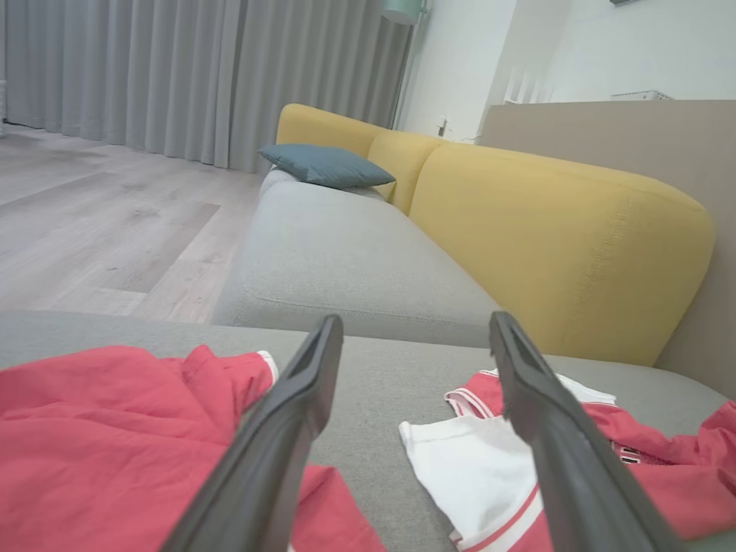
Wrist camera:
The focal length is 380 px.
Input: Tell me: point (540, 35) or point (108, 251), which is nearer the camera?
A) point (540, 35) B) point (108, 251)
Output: B) point (108, 251)
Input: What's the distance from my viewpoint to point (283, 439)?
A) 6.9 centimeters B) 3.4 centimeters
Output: A) 6.9 centimeters
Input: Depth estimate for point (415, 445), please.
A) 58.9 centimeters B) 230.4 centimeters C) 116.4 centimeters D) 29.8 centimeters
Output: D) 29.8 centimeters
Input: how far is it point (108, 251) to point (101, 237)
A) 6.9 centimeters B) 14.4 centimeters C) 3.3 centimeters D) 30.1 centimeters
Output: B) 14.4 centimeters
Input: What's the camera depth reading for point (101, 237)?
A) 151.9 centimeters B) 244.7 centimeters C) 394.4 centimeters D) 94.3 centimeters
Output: A) 151.9 centimeters
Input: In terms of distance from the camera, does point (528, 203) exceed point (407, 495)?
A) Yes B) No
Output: A) Yes
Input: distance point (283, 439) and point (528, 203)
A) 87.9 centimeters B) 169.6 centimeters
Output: A) 87.9 centimeters
